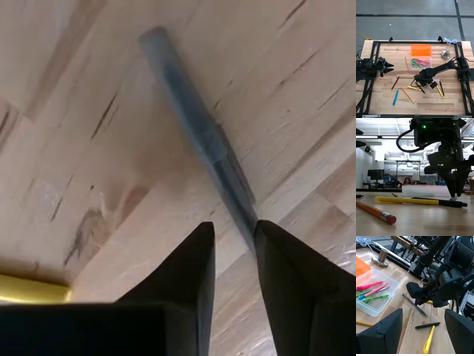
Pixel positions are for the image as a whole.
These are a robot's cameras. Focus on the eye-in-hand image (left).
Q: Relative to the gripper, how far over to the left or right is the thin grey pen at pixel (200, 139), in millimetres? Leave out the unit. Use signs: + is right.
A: -12
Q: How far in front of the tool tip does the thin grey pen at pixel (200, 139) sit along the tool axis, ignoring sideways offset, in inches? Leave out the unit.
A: 0.2
